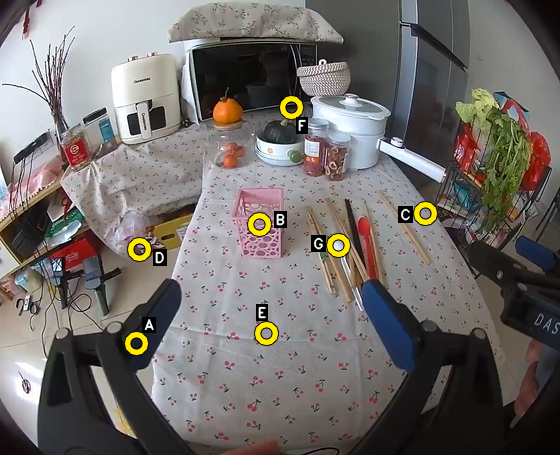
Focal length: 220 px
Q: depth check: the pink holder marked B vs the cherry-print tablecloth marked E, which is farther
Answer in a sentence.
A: The farther one is the pink holder.
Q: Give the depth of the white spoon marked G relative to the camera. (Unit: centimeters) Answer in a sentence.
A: It's roughly 36.7 centimetres from the lens.
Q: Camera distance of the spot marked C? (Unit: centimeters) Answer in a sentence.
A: Its depth is about 43.4 centimetres.
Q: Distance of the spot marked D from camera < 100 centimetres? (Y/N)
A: Y
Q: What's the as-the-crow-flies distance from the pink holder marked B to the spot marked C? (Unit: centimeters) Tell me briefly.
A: ~41.8 centimetres
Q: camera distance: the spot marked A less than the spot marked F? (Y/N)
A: Y
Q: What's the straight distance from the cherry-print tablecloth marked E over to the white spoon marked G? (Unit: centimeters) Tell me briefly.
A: ~19.5 centimetres
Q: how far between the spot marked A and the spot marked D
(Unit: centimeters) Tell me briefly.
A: About 82.7 centimetres.
